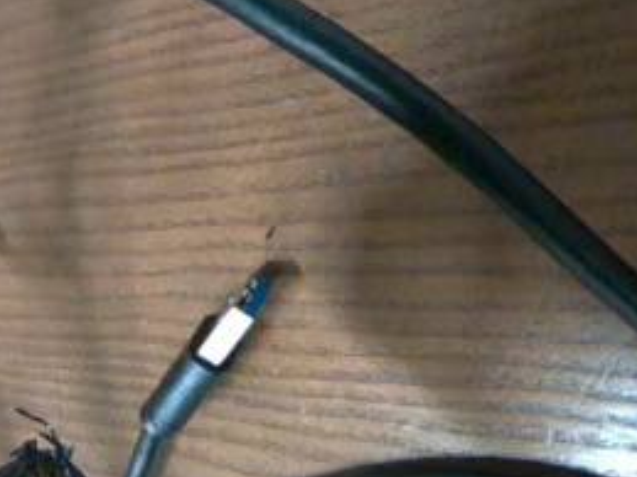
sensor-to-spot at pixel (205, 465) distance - 6.3 inches
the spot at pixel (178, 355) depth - 6.4 inches
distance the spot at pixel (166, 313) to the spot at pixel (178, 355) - 0.3 inches
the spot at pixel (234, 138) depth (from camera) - 5.8 inches
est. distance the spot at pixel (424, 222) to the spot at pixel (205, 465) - 2.7 inches
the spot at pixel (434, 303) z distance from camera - 4.9 inches
